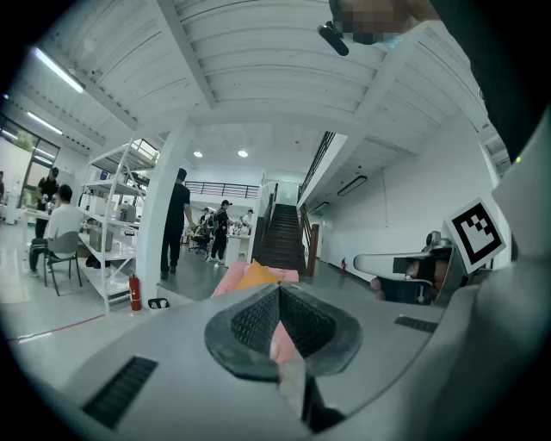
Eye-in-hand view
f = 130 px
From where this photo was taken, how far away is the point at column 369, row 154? Along the camera's viewing axis, the point at column 369, row 154 is 2.11 m out.
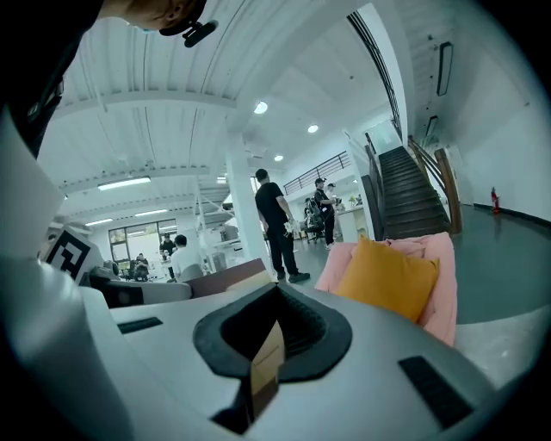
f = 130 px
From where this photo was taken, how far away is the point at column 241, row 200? Along the camera's viewing axis, the point at column 241, row 200 is 1.65 m out.
